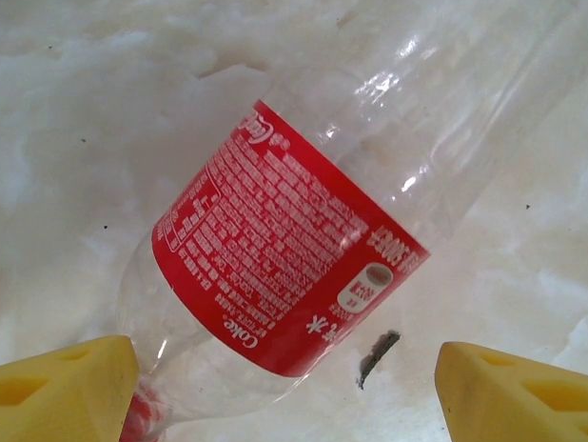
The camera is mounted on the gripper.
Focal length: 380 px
Input: the camera and the spot at pixel (477, 280) more than 20 centimetres apart? Yes or no?
Output: no
Input: the camera and the spot at pixel (386, 301) more than 10 centimetres apart? Yes or no?
Output: yes
Input: the camera and the spot at pixel (298, 351) more than 5 centimetres apart? Yes or no?
Output: yes
